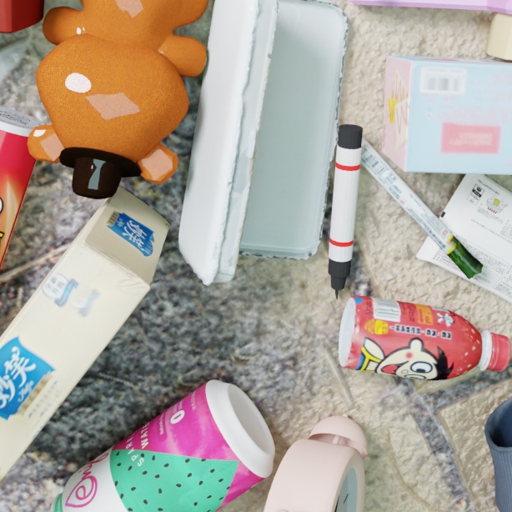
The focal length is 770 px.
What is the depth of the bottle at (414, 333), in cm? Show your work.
Edge pixels: (339, 331), (510, 354)
Physical size across the view ≈ 14.1 cm
Size in the image = √((510 - 339)² + (354 - 331)²) = 173 px
Depth = focal length · physical size / size in the image = 770 · 14.1 / 173 = 62.8 cm
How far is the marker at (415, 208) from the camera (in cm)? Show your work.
Edge pixels: (361, 150), (477, 274)
Physical size across the view ≈ 13.4 cm
Size in the image = √((477 - 361)² + (274 - 150)²) = 170 px
Depth = focal length · physical size / size in the image = 770 · 13.4 / 170 = 60.7 cm
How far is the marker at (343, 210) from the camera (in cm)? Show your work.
Edge pixels: (351, 124), (336, 296)
Physical size across the view ≈ 13.7 cm
Size in the image = √((351 - 336)² + (296 - 124)²) = 173 px
Depth = focal length · physical size / size in the image = 770 · 13.7 / 173 = 61.0 cm
